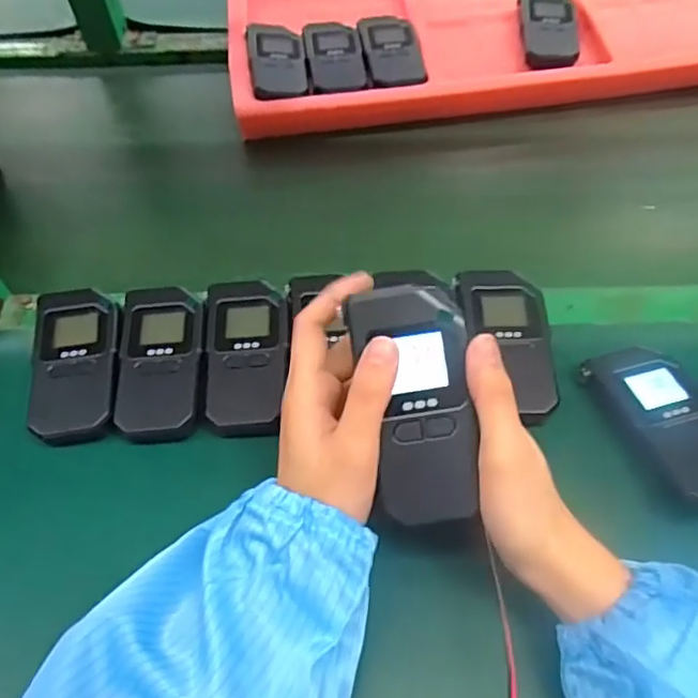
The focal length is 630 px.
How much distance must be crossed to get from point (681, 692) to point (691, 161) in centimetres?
79.8

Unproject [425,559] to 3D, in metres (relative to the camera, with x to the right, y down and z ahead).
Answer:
(0.044, 0.120, 0.357)

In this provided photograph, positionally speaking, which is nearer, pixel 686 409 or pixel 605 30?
pixel 686 409

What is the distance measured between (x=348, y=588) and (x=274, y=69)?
0.51 m

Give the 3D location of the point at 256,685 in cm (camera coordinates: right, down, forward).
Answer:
(-4.0, 14.5, 27.0)

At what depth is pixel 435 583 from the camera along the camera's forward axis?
0.35 meters

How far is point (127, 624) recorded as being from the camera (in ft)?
0.94

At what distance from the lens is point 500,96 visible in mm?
630

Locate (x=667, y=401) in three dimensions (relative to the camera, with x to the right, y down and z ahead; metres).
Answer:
(0.197, 0.033, 0.388)

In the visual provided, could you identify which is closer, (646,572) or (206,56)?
(646,572)

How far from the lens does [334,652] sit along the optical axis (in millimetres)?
286

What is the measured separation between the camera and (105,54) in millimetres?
698

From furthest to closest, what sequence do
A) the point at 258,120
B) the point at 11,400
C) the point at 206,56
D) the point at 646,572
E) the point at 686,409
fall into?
the point at 206,56
the point at 258,120
the point at 11,400
the point at 686,409
the point at 646,572

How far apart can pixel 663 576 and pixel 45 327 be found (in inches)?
15.96

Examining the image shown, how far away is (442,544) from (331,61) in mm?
485

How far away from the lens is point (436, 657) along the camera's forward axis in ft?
1.10

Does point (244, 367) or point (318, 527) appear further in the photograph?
point (244, 367)

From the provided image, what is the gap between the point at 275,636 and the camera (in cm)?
28.4

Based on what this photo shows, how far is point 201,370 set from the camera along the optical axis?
416 mm

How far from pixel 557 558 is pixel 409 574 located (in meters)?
0.09

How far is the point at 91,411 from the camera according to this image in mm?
404

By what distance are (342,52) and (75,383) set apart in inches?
16.75

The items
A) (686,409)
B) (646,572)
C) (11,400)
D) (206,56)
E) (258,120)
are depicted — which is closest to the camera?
(646,572)
